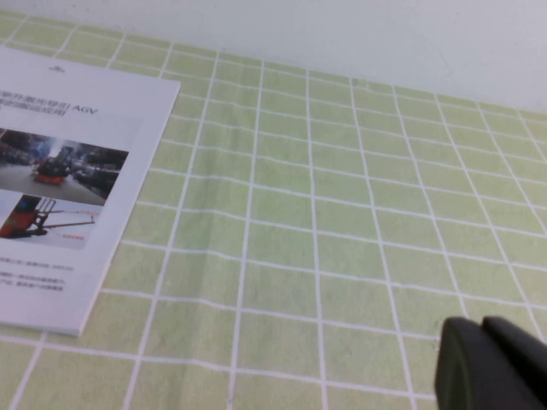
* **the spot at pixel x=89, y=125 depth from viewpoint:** 0.40 m
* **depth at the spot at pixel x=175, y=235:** 0.33 m
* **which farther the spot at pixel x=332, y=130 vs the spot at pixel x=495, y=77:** the spot at pixel x=495, y=77
